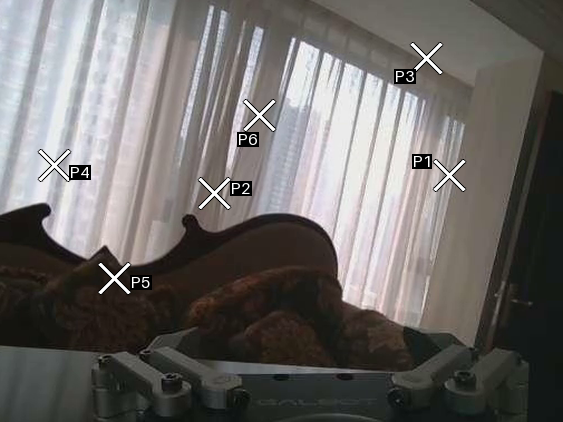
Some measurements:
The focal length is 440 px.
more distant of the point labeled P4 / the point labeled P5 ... the point labeled P4
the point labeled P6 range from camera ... 260 centimetres
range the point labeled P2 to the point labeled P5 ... 110 centimetres
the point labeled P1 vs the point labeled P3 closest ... the point labeled P3
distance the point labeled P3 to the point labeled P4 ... 224 centimetres
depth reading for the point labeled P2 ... 245 centimetres
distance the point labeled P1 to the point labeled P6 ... 163 centimetres
